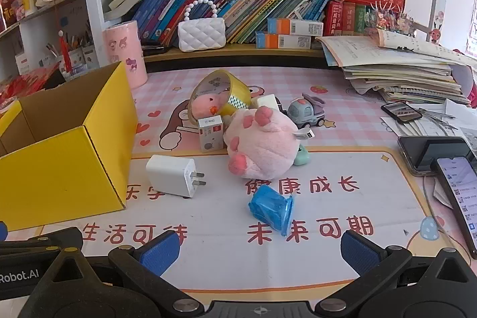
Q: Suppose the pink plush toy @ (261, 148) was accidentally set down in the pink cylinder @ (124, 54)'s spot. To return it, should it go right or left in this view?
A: Right.
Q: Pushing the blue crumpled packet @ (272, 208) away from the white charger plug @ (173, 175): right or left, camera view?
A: Right.
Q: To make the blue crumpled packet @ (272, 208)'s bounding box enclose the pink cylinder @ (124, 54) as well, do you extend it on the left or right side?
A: Left.
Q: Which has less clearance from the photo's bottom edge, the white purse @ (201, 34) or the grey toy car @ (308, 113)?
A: The grey toy car.
